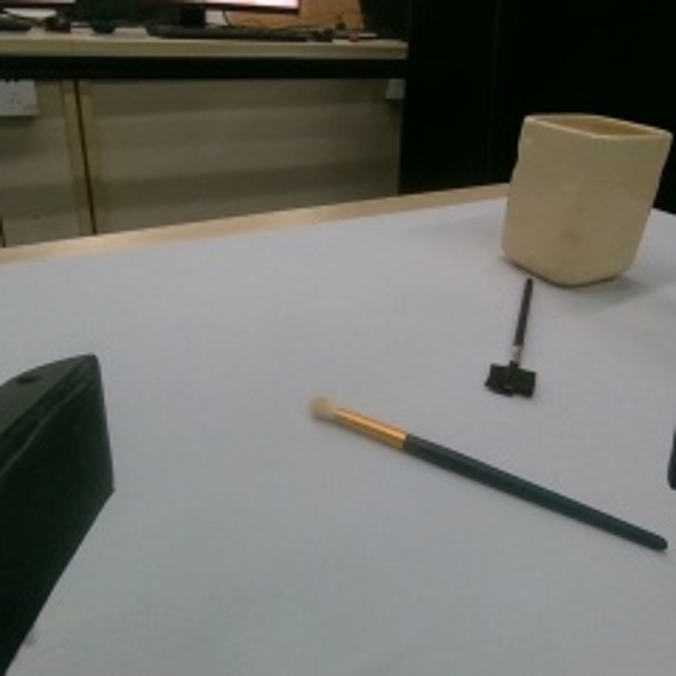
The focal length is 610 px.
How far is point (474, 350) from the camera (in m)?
0.360
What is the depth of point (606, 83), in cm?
122.4
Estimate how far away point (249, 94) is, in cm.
159.9
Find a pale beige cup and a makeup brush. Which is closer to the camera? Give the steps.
Pale beige cup: pixel (592, 159), depth ≈ 40.2 cm
Makeup brush: pixel (390, 435), depth ≈ 27.7 cm
Compare the depths: 27.7 < 40.2
Closer to the camera: makeup brush
